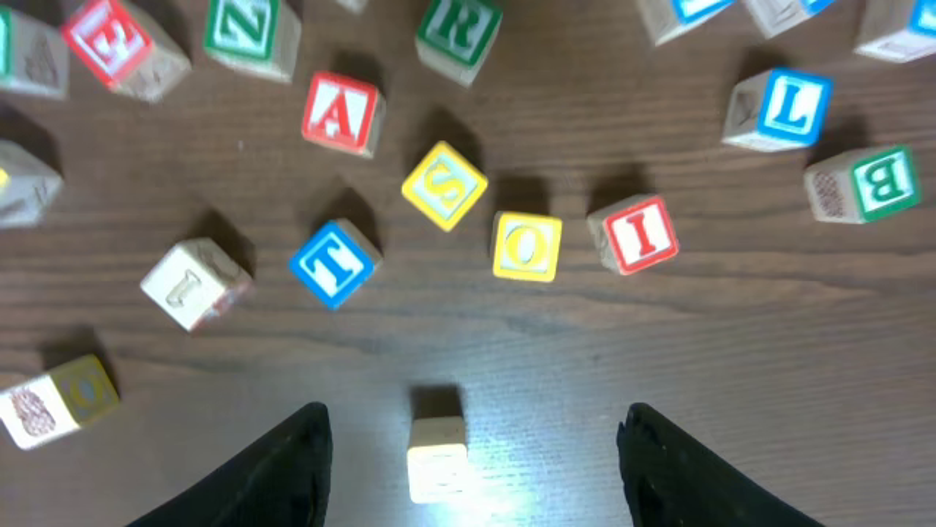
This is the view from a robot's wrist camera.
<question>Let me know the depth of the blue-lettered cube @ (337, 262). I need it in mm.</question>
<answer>221 mm</answer>
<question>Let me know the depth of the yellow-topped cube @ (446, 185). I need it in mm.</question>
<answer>218 mm</answer>
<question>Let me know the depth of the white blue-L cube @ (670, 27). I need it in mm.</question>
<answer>222 mm</answer>
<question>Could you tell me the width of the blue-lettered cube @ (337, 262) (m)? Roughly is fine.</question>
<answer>0.03 m</answer>
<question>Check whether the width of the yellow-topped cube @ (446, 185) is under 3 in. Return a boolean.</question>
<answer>true</answer>
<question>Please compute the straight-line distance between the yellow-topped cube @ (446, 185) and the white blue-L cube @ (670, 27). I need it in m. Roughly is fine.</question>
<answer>0.13 m</answer>
